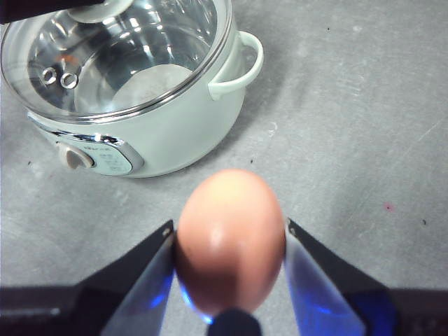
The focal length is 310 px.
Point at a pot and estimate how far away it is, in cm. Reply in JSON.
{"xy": [175, 133], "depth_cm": 30.9}
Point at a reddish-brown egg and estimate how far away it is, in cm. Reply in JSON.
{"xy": [231, 259], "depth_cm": 10.2}
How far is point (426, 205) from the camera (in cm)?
33.8
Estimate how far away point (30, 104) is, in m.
0.295
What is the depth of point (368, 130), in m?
0.384
